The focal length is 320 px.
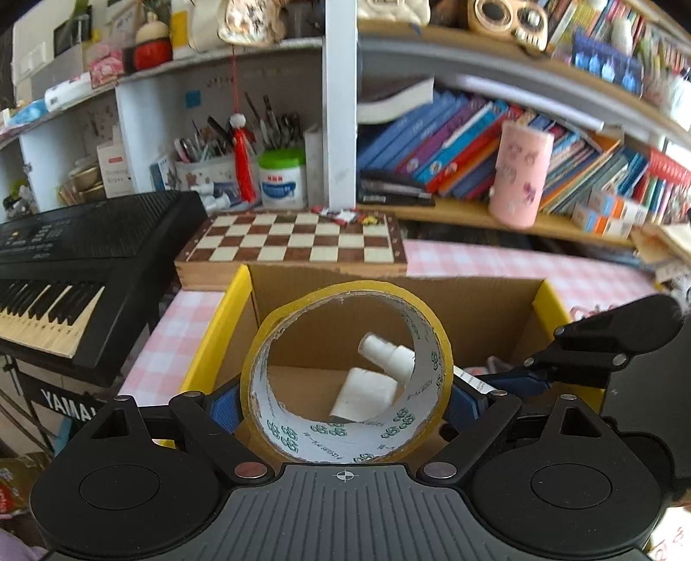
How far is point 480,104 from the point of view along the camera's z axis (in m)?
0.42

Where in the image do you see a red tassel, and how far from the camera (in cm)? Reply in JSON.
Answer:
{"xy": [242, 171], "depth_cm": 43.5}

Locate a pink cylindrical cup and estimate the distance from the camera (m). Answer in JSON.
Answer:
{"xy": [521, 174], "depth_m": 0.411}

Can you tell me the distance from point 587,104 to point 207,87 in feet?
2.78

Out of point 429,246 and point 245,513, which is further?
point 429,246

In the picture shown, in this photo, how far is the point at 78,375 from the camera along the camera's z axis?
0.28 meters

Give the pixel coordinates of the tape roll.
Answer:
(345, 370)

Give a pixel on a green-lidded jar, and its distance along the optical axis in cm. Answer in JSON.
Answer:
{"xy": [282, 180], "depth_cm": 51.3}

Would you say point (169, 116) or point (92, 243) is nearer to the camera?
point (92, 243)

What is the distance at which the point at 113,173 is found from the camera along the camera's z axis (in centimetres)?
52.4

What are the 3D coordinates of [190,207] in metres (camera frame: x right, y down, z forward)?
(-0.260, -0.149, 0.476)

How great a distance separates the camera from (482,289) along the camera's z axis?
0.738 ft

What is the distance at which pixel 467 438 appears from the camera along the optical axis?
0.07m

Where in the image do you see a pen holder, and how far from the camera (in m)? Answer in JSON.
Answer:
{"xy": [202, 172], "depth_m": 0.567}

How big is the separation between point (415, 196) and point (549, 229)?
251 millimetres

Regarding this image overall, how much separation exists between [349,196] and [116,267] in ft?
1.16

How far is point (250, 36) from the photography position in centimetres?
30.4

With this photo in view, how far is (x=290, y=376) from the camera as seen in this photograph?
0.940ft

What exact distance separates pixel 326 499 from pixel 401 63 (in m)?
0.70

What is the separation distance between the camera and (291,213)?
45.1cm

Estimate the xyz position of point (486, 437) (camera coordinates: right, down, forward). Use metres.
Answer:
(0.035, 0.035, 0.069)

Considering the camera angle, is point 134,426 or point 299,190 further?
point 299,190

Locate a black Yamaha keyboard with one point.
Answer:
[64, 258]
